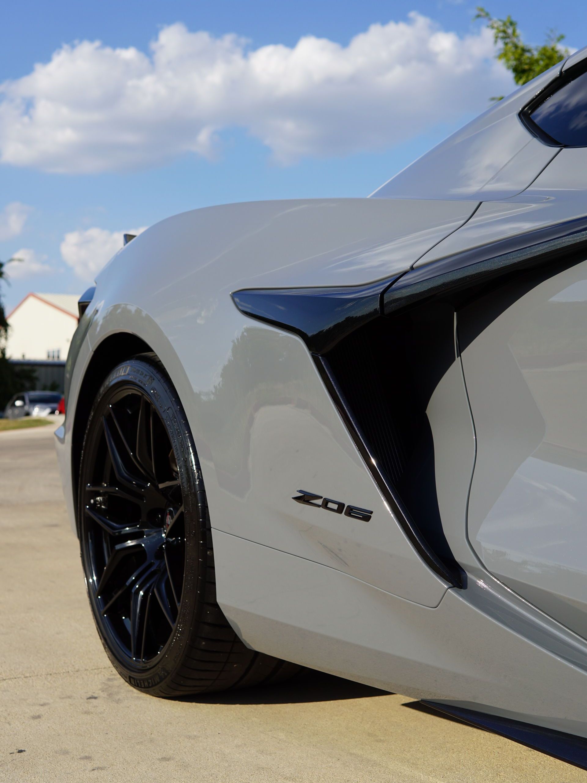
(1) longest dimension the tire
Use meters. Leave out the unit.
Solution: 0.69
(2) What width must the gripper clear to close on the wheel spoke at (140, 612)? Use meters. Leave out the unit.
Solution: 0.03
